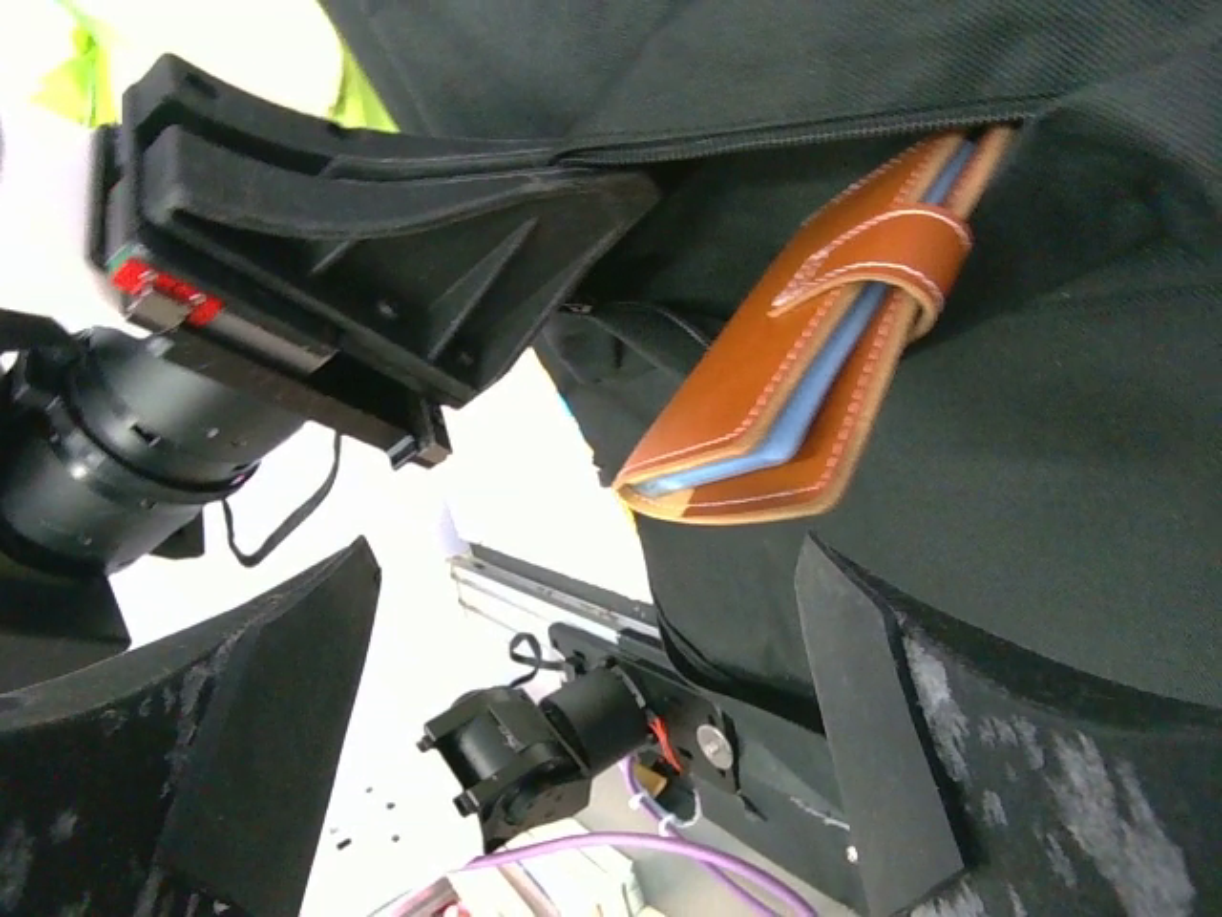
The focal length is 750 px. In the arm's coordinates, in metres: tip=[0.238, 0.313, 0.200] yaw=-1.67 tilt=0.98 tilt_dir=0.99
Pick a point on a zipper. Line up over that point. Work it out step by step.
Zipper: at (1016, 109)
Spot straight below the gripper: (703, 511)
Gap right in the image ≈ 0.025 m
Gap up in the image ≈ 0.080 m
Image right, in the arm's axes = (cos(yaw), sin(yaw)) = (cos(-1.67), sin(-1.67)) = (-0.099, -0.995)
Image up, in the arm's axes = (-sin(yaw), cos(yaw)) = (0.995, -0.099)
Move = gap right × image right + gap up × image up = 0.025 × (-0.099, -0.995) + 0.080 × (0.995, -0.099) = (0.077, -0.033) m
Target = tip + move = (0.238, 0.313) + (0.077, -0.033) = (0.315, 0.280) m
Distance to move = √(0.077² + (-0.033)²) = 0.084 m
Lined up to begin with (within 0.02 m)? 0.084 ≥ 0.02, so no
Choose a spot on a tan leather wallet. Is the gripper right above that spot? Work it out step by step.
Tan leather wallet: at (757, 440)
Spot straight below the gripper: (703, 511)
Gap right in the image ≈ 0.019 m
Gap up in the image ≈ 0.025 m
Image right, in the arm's axes = (cos(yaw), sin(yaw)) = (cos(-1.67), sin(-1.67)) = (-0.099, -0.995)
Image up, in the arm's axes = (-sin(yaw), cos(yaw)) = (0.995, -0.099)
Move = gap right × image right + gap up × image up = 0.019 × (-0.099, -0.995) + 0.025 × (0.995, -0.099) = (0.023, -0.021) m
Target = tip + move = (0.238, 0.313) + (0.023, -0.021) = (0.261, 0.292) m
Distance to move = √(0.023² + (-0.021)²) = 0.031 m
Lined up (within 0.02 m)? 0.031 ≥ 0.02, so no
